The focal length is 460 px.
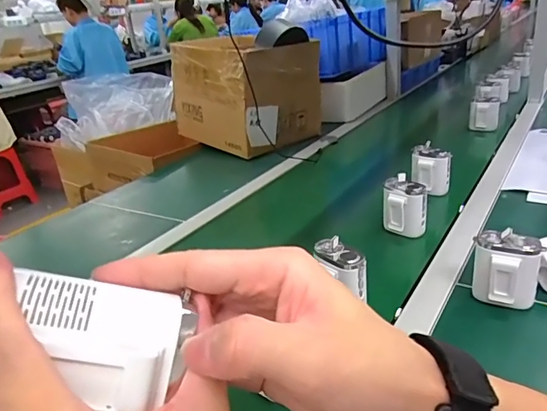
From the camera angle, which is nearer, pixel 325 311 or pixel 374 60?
pixel 325 311

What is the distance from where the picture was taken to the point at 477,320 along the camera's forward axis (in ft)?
1.85

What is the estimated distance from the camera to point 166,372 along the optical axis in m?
0.18

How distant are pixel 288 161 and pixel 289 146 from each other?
0.681ft

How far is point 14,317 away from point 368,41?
58.79 inches

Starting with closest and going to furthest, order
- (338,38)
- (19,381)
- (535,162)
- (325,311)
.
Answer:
1. (19,381)
2. (325,311)
3. (535,162)
4. (338,38)

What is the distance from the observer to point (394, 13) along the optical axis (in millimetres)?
1613

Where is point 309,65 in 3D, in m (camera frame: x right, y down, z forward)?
(0.093, -0.365, 1.212)

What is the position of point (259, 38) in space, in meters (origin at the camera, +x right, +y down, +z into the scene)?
(-0.041, -0.464, 1.292)

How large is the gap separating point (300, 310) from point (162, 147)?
1387 mm

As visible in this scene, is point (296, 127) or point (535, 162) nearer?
point (535, 162)

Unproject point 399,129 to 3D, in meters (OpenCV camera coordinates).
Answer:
(0.372, -0.223, 1.377)

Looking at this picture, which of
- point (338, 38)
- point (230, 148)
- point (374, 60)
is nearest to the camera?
point (230, 148)

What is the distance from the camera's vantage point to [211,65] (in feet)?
3.81

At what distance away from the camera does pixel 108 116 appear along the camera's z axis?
1.57 meters

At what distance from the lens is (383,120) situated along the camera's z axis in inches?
53.93

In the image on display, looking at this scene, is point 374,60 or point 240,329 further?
point 374,60

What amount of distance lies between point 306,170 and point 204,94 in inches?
14.67

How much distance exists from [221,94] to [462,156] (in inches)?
25.05

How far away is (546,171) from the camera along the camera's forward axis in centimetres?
90.3

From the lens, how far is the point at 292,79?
1.20m

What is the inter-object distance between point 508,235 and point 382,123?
87.1cm

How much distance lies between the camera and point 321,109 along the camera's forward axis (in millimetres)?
1354
